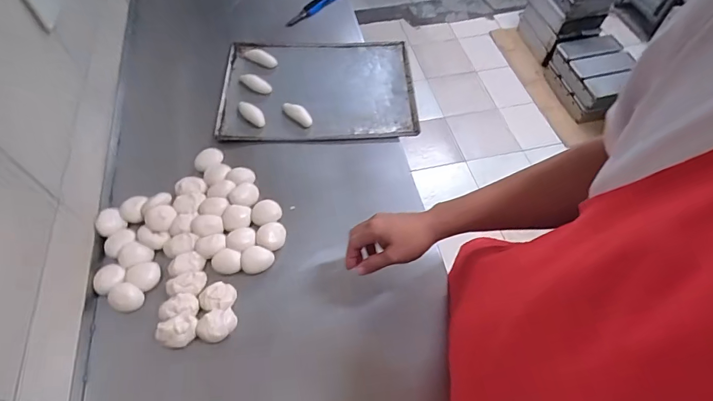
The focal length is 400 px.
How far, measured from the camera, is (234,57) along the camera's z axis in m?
1.025

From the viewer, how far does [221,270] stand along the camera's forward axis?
0.717 m

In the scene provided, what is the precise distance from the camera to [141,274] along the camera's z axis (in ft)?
2.319

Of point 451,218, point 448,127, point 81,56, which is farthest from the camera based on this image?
point 448,127

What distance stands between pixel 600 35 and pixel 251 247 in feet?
7.545

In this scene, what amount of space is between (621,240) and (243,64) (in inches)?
38.17

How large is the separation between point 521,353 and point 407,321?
39.2 cm

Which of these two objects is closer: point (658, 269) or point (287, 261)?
point (658, 269)

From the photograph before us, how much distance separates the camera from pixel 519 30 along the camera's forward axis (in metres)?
2.482

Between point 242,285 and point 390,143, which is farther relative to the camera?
point 390,143

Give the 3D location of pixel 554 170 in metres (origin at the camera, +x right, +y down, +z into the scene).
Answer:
(0.249, -0.037, 0.497)

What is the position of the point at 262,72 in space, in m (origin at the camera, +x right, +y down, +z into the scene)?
(-0.236, -0.320, 0.995)

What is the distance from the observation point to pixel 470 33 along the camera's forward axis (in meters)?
2.549

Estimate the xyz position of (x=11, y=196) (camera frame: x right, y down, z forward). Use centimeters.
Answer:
(-49.6, -0.6, 57.8)

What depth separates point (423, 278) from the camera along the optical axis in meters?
0.706

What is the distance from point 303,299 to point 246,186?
250mm

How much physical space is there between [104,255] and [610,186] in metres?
0.791

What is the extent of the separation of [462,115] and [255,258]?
1.665 m

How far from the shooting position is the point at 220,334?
2.123 ft

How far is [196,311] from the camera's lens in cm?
66.9

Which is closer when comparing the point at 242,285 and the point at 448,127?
the point at 242,285

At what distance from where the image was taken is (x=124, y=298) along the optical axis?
2.222ft

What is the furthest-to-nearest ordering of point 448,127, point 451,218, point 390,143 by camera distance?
point 448,127 > point 390,143 > point 451,218
